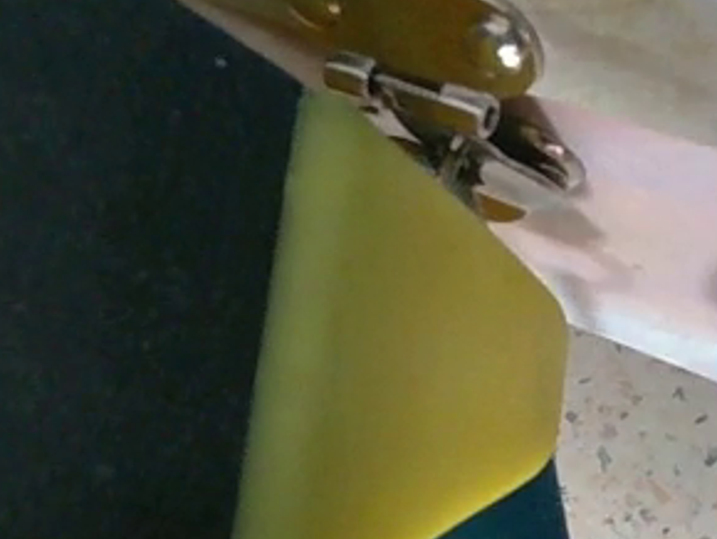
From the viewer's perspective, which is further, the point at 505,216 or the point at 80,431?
the point at 505,216

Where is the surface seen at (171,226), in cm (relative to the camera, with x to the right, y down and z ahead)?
(-1.1, -0.2, 5.9)

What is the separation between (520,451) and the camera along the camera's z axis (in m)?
0.082

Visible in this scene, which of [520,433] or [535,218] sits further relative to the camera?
[535,218]

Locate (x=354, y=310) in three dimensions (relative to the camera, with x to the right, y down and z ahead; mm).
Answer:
(0, 3, 62)

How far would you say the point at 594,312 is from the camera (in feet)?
0.436

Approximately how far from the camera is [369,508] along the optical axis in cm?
6.5

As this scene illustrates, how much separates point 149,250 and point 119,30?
0.013 meters

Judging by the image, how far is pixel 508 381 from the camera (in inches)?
3.13

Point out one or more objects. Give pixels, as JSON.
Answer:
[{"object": "padlock", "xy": [483, 527]}]

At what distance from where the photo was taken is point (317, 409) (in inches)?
2.41

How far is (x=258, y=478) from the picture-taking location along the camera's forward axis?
60 millimetres

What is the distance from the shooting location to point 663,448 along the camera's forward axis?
16.8cm

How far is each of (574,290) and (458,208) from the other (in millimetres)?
61

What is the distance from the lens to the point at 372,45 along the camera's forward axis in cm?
8.6

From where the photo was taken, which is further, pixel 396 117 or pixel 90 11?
pixel 396 117
